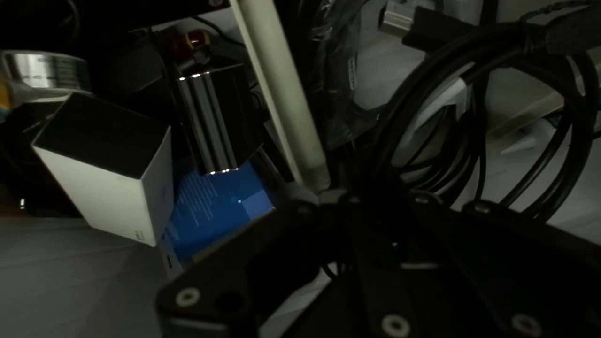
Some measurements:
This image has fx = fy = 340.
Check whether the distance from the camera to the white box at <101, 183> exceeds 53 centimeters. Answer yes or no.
no
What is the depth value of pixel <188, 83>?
23.3 centimeters
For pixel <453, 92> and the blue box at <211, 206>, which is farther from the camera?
the blue box at <211, 206>
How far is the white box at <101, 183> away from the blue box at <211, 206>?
11.1 centimeters
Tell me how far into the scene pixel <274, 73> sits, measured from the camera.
15.2 centimeters
